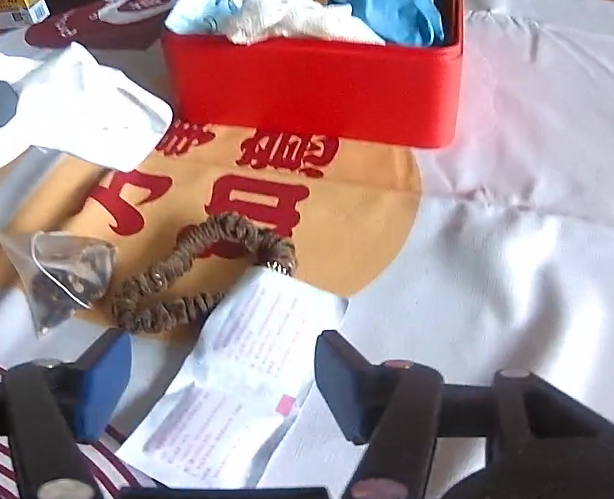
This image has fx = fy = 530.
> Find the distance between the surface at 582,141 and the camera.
Estimated at 302 mm.
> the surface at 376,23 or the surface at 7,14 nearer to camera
The surface at 376,23 sits closer.
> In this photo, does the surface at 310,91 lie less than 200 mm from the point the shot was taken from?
nope
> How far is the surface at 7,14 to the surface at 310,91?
Roughly 2122 mm in a straight line.
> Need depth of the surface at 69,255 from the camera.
That's 215 mm.
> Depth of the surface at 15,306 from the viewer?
223 mm from the camera.
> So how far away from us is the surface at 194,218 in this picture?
I'd estimate 266 mm.
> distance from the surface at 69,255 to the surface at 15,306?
I'd say 43 mm.
